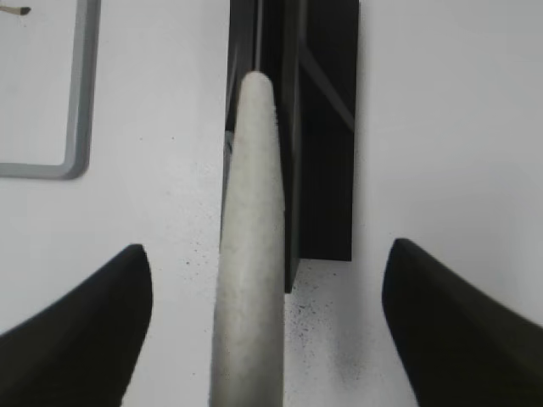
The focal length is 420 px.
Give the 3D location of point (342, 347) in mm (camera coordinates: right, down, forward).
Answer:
(40, 92, 242)

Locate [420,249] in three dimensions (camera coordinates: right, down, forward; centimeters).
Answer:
(3.9, 1.6, 11.1)

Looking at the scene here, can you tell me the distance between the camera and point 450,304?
0.084 m

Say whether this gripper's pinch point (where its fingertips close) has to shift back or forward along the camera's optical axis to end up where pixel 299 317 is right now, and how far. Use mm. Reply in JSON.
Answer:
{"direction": "forward", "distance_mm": 125}

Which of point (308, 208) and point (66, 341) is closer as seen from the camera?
point (66, 341)

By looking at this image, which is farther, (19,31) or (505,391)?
(19,31)

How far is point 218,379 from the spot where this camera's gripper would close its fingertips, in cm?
3.0

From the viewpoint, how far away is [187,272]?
0.254 meters

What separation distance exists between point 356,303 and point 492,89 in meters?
0.146

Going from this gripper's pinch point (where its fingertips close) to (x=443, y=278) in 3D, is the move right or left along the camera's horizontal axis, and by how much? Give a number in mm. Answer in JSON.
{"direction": "right", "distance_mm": 39}

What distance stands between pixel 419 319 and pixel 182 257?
0.593 feet

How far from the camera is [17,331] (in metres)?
0.076

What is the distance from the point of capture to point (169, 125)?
25.9cm

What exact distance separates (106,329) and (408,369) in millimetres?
74

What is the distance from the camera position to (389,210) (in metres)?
0.243

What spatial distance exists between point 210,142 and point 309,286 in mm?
106

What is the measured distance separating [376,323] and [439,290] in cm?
16.3

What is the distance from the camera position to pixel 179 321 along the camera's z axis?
0.253 meters

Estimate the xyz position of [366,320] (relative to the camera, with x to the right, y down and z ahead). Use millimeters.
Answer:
(54, 77, 242)

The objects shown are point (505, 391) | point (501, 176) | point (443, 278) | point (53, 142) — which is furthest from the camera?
point (53, 142)

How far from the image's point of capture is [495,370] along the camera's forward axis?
0.068 m

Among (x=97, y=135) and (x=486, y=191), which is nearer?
(x=486, y=191)

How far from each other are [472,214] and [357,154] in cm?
7.2

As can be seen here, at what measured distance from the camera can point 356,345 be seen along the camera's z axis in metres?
0.242

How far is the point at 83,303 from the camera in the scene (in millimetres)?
86

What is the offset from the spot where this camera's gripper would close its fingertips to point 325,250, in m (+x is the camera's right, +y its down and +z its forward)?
(0.031, 0.011, 0.121)

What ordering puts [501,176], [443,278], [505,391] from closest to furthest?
1. [505,391]
2. [443,278]
3. [501,176]
